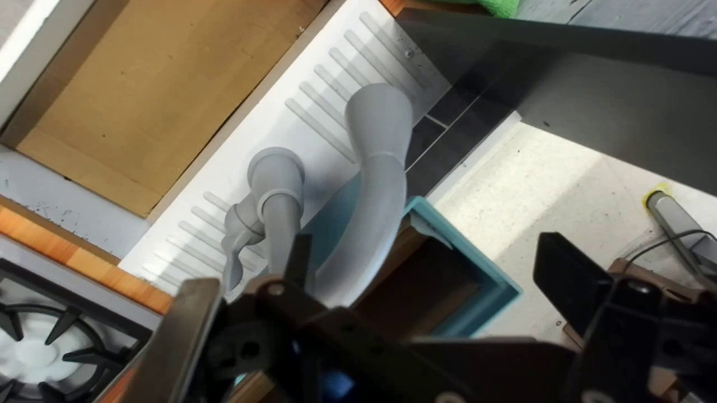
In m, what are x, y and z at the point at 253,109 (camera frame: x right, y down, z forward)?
(-0.084, -0.075, 0.331)

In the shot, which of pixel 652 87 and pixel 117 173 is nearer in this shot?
pixel 652 87

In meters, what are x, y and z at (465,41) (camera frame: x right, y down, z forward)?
(0.063, -0.094, 0.241)

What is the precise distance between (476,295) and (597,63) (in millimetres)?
160

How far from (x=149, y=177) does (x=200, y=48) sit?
140mm

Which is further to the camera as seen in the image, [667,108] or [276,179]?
[276,179]

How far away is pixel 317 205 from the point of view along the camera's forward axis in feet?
1.223

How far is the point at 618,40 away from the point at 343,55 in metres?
0.222

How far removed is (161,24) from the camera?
0.373 meters

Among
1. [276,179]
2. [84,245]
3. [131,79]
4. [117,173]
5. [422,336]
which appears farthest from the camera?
[117,173]

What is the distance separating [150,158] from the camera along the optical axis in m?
0.414

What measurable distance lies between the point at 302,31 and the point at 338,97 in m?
0.116

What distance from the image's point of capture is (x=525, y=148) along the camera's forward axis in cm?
103.1

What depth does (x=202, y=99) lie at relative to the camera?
40.7 centimetres

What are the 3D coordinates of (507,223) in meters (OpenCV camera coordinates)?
(0.406, 0.057, 1.113)

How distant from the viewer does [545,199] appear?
43.36 inches

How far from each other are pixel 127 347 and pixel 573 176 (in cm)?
107.7

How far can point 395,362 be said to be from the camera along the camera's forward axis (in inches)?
3.18

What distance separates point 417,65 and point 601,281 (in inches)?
10.25

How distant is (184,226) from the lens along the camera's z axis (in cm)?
35.5

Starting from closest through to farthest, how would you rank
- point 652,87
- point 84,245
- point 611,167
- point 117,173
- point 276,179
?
point 652,87, point 276,179, point 84,245, point 117,173, point 611,167

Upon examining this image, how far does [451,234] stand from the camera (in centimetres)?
23.0

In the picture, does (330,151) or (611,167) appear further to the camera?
(611,167)
